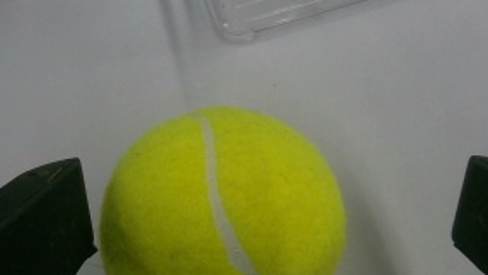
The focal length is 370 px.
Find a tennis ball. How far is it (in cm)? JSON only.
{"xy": [224, 221], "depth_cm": 7.8}
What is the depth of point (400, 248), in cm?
13.3
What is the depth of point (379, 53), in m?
0.168
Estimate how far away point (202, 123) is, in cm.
9.1
